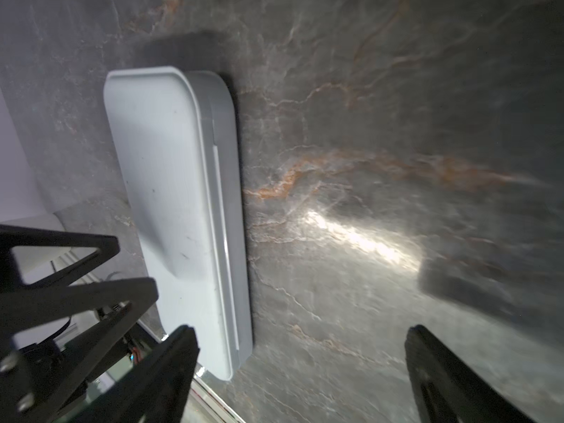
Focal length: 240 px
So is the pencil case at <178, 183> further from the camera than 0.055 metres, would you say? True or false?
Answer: True.
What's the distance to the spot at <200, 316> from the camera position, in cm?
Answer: 16.5 centimetres.
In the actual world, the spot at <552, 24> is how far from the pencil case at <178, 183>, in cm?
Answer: 15.2 centimetres.
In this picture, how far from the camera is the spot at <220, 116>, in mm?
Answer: 120 millimetres.
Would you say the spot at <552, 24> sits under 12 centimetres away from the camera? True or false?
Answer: True.
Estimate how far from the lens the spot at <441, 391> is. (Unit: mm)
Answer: 70 millimetres.
